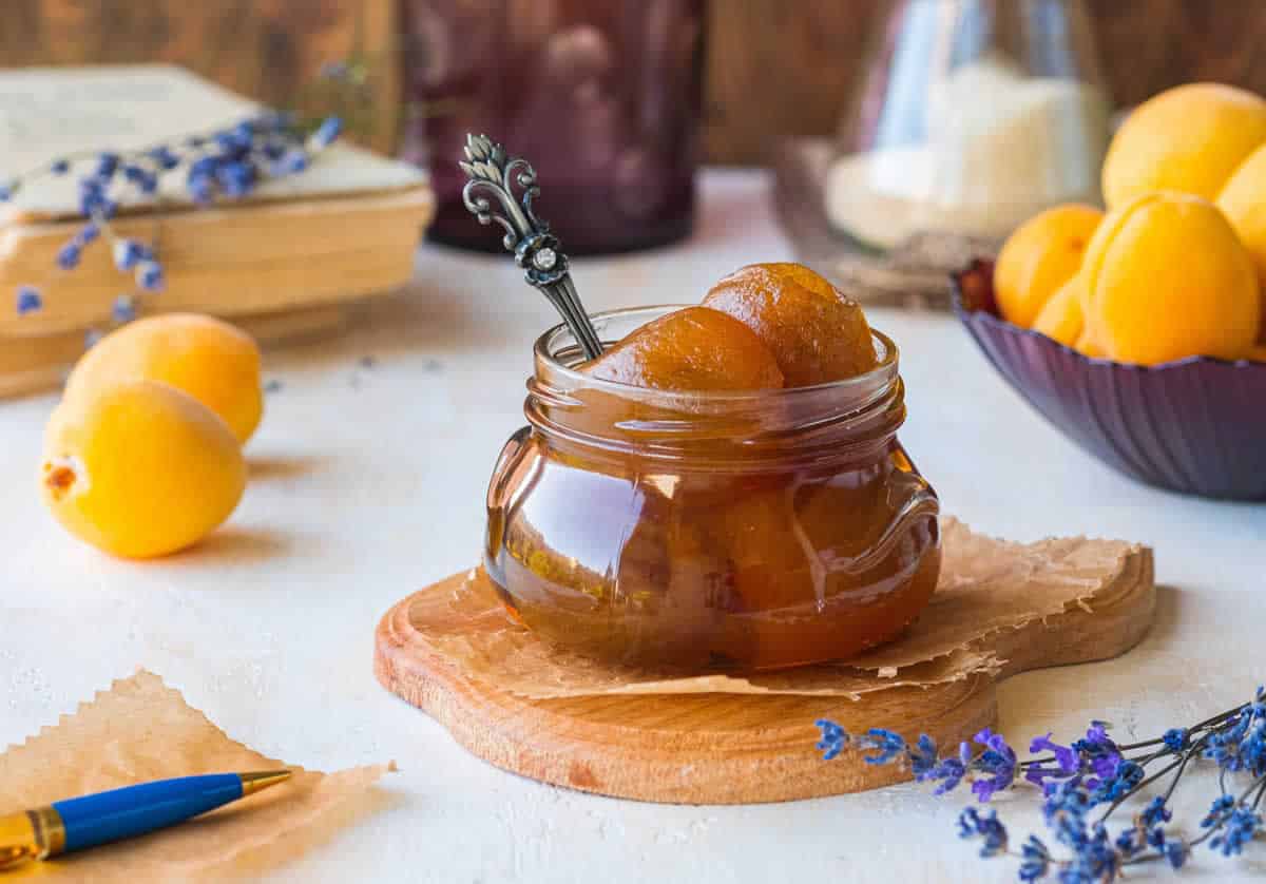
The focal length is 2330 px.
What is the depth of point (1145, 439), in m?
0.584
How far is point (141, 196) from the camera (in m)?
0.709
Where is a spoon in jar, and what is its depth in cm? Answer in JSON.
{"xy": [525, 231], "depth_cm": 48.0}
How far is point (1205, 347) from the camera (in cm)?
56.1
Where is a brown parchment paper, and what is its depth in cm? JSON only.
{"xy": [910, 660], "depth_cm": 47.5}
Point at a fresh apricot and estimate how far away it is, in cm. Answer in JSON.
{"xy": [140, 468], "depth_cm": 54.4}
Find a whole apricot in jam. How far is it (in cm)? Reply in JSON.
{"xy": [690, 354], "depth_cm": 45.8}
